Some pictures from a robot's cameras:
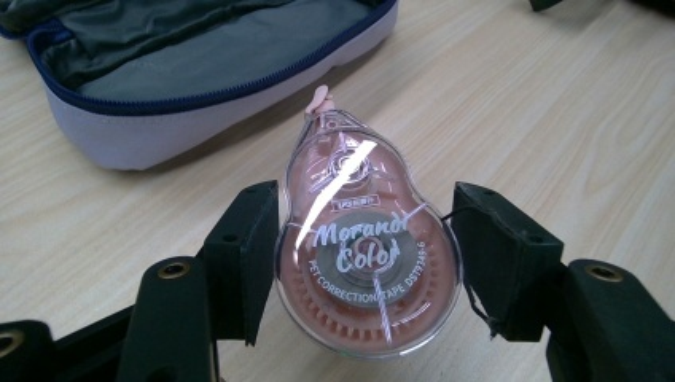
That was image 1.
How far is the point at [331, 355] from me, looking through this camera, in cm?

13.2

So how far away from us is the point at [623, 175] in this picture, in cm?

18.8

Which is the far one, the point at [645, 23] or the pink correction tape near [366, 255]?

point at [645, 23]

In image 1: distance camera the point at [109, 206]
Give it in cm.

16.6

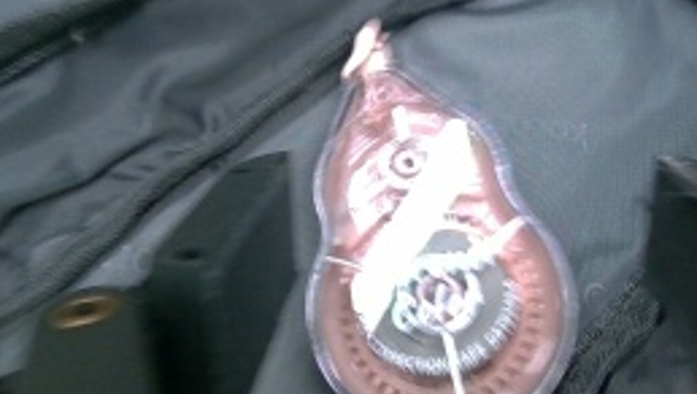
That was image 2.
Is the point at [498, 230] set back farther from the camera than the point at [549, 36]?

No

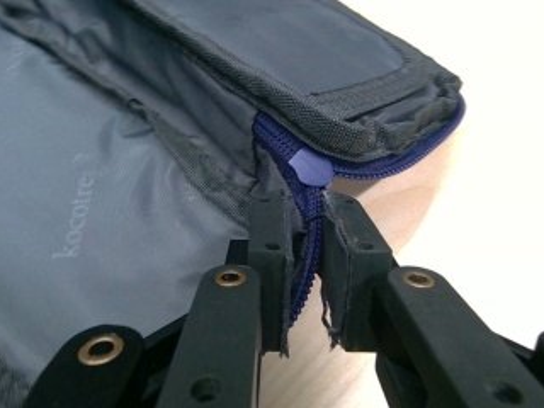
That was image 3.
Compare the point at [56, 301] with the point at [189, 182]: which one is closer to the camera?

point at [56, 301]

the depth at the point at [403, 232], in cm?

14.3

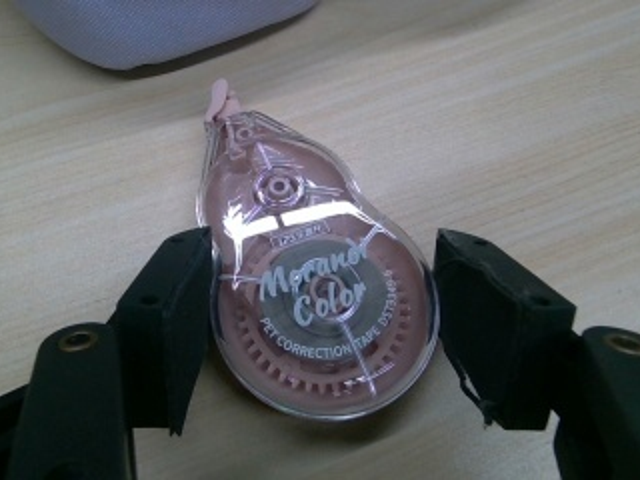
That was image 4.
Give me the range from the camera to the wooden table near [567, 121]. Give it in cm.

14.4

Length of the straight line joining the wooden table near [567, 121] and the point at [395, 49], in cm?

6.1

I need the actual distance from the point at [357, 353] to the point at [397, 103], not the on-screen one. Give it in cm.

8.9

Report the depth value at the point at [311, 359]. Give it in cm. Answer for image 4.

8.3

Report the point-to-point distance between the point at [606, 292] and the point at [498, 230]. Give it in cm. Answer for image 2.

3.1

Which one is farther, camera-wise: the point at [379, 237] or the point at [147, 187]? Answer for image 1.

point at [147, 187]

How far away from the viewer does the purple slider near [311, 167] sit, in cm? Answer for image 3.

10.7

